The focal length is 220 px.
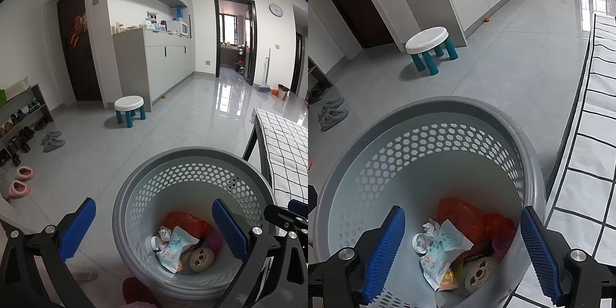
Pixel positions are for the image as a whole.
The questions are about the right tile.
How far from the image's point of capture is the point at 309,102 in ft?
5.87

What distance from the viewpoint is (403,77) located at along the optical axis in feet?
4.39

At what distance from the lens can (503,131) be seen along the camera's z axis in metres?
0.21

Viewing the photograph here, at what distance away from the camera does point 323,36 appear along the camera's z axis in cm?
177.6

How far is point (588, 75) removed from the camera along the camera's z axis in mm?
240

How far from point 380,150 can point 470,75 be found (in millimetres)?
925

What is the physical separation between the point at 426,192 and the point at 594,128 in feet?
0.96

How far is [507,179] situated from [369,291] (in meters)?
0.24

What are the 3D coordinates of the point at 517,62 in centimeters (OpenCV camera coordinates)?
(29.4, -48.7, 107.2)

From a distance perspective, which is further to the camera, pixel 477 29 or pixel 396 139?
pixel 477 29

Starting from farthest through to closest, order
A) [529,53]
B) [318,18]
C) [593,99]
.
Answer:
[318,18] > [529,53] > [593,99]

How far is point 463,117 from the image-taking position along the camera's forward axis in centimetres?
26.3

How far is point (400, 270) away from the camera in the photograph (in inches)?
12.89

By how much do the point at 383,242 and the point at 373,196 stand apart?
25.3cm

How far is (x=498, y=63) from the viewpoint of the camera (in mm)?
1111

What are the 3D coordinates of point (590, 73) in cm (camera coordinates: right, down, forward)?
(16.9, -10.7, 24.1)

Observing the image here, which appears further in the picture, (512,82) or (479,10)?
(479,10)
